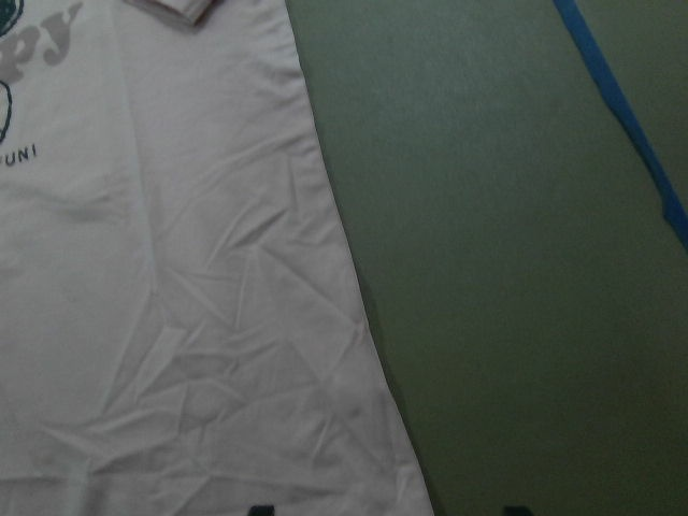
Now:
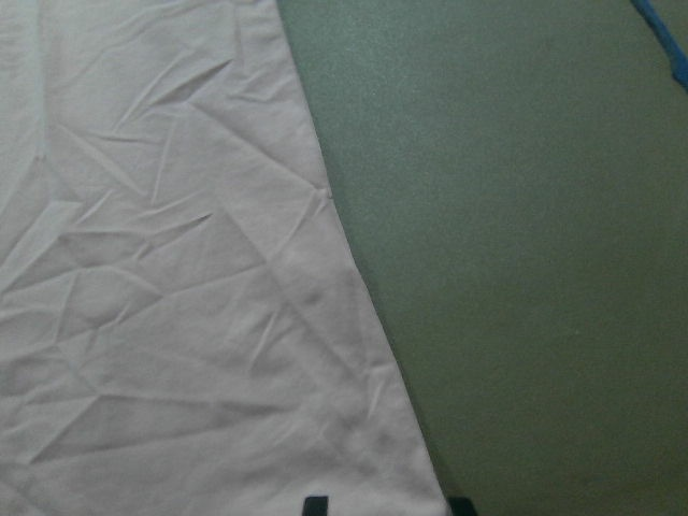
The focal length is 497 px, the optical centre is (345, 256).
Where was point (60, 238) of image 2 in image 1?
[174, 357]
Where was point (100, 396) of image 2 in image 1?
[211, 476]
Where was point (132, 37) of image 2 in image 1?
[212, 187]
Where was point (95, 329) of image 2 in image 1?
[203, 427]
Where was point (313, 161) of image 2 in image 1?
[353, 298]
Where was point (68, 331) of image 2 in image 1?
[185, 428]
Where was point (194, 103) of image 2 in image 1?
[262, 246]
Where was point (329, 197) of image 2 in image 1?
[366, 329]
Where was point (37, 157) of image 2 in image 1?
[151, 291]
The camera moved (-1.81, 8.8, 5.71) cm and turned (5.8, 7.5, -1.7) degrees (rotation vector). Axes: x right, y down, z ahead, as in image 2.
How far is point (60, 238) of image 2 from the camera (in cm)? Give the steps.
Same point in image 1: (174, 357)
Lens distortion: small
Corrected for the turn = (174, 357) rotated by (-5.8, -7.5, 1.7) degrees = (87, 412)
Shift in y = 412 − 238 = 174 px
Pixels from centre = 412 − 256 = 156 px
Depth = (focal length × move down − pixels from centre × move ahead) / shift = (497 × 8.8 − 156 × 5.71) / 174 = (4373.6 − 890.76) / 174 = 3482.84 / 174 = 20.0 cm
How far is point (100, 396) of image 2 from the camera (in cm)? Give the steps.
Same point in image 1: (211, 476)
Lens distortion: small
Corrected for the turn = (211, 476) rotated by (-5.8, -7.5, 1.7) degrees = (121, 546)
Shift in y = 546 − 396 = 150 px
Pixels from centre = 546 − 256 = 290 px
Depth = (focal length × move down − pixels from centre × move ahead) / shift = (497 × 8.8 − 290 × 5.71) / 150 = (4373.6 − 1655.9) / 150 = 2717.7 / 150 = 18.1 cm
